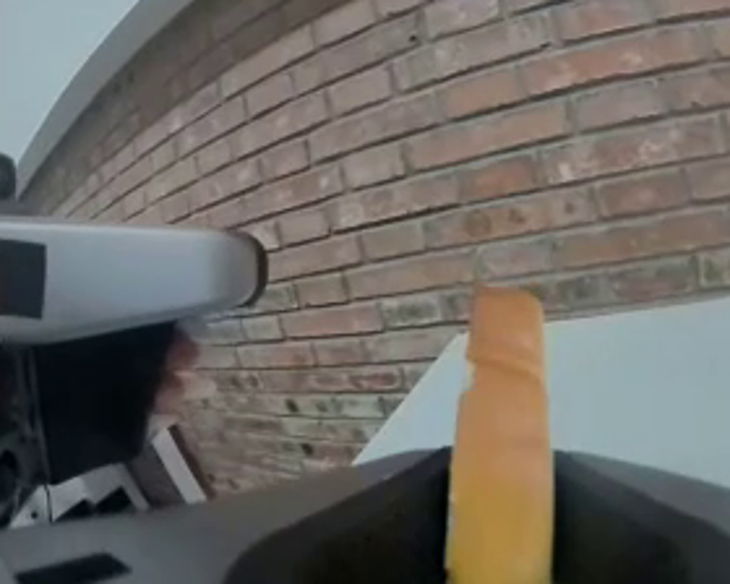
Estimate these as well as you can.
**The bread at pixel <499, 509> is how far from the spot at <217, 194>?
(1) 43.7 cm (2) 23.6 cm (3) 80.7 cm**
(3) 80.7 cm

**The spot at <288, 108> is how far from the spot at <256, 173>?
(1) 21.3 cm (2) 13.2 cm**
(2) 13.2 cm

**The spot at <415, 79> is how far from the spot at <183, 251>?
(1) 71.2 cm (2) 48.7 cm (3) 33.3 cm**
(2) 48.7 cm

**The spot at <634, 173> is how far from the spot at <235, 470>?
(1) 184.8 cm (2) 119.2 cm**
(2) 119.2 cm

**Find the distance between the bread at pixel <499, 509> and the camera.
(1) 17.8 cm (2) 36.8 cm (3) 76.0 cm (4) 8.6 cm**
(4) 8.6 cm

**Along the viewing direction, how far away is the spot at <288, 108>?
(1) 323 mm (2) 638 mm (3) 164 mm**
(2) 638 mm

